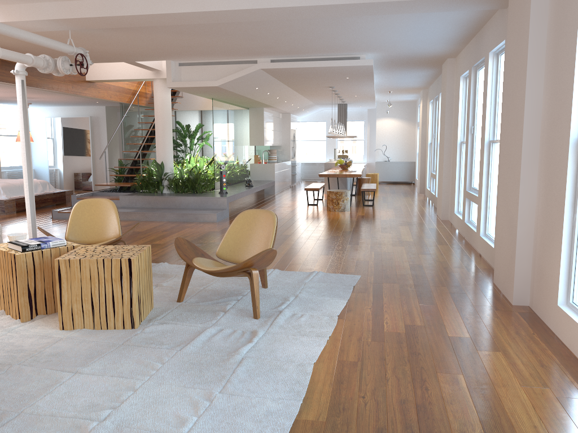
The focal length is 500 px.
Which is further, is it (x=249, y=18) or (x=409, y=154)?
(x=409, y=154)

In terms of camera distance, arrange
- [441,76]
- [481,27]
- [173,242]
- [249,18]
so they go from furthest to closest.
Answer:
1. [441,76]
2. [173,242]
3. [481,27]
4. [249,18]

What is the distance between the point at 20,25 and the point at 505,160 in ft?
17.3

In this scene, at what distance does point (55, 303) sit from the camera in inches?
153

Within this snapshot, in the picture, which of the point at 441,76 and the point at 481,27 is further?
the point at 441,76

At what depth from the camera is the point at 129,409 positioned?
97.1 inches

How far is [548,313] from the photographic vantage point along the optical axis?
3.58 metres

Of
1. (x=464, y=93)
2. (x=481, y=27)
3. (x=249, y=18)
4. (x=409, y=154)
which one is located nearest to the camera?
(x=249, y=18)

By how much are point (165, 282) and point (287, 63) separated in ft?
15.3

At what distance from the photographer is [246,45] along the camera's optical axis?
7160mm

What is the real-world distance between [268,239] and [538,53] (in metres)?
2.53

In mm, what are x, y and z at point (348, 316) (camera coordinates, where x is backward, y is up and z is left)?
(-3826, -762, -455)

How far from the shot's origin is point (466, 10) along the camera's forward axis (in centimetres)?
501

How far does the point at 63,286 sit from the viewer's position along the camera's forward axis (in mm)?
3498

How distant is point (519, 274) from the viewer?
4024 millimetres

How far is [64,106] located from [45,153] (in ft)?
4.66

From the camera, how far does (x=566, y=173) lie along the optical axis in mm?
3303

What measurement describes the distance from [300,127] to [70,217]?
41.8 feet

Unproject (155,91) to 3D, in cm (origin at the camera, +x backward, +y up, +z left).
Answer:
(-965, 242, 257)

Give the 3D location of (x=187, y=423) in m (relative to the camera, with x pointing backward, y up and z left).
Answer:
(-2.33, -0.96, 0.47)

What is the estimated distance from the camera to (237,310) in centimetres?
394

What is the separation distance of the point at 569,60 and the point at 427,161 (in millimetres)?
9564

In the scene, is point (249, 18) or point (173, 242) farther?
point (173, 242)
